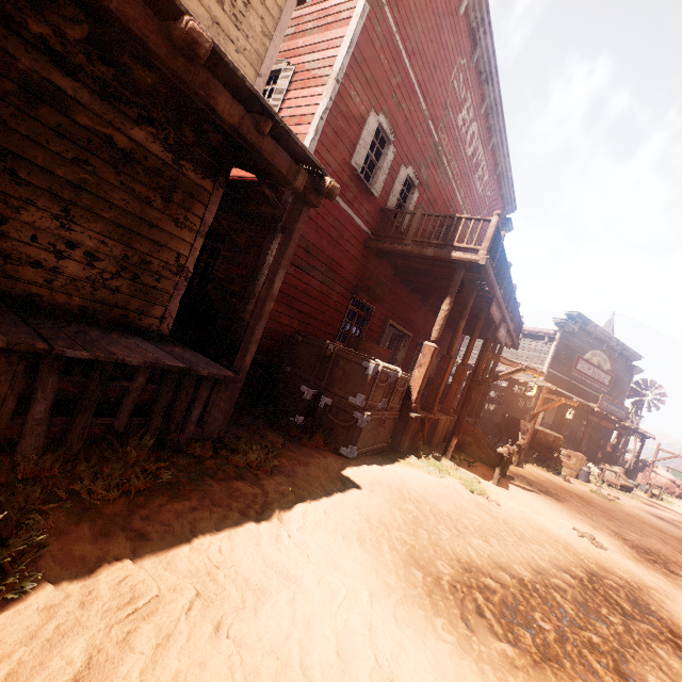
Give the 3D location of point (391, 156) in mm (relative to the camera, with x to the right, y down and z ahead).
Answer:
(1343, -4905, 9047)

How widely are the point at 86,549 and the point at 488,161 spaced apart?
1779 centimetres

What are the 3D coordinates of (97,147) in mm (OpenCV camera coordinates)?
(-2943, -2337, 4121)

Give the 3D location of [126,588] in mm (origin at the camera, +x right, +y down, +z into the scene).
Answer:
(-1294, 1493, 2055)

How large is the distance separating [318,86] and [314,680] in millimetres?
8855

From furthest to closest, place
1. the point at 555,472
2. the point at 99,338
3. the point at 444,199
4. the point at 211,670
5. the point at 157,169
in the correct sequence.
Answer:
the point at 555,472 > the point at 444,199 > the point at 157,169 > the point at 99,338 > the point at 211,670

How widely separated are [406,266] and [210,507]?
8.84 meters

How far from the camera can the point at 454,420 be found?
38.7 ft

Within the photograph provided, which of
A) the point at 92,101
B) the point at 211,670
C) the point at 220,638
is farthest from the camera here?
the point at 92,101

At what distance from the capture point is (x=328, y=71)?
698cm

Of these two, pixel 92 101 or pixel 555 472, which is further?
pixel 555 472

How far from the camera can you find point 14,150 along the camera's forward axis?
358 cm

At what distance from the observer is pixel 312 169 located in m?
4.17

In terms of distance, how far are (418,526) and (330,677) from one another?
2.71 metres

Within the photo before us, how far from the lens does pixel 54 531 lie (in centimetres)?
226

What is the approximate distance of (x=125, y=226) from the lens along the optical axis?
459 cm

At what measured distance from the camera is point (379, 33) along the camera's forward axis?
7.47 meters

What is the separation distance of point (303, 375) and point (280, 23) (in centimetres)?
595

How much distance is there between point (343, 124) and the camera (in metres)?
7.40

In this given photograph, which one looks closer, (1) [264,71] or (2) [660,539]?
(1) [264,71]

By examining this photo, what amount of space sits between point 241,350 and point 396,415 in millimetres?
4328

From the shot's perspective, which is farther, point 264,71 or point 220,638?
point 264,71

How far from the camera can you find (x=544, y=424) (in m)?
27.4
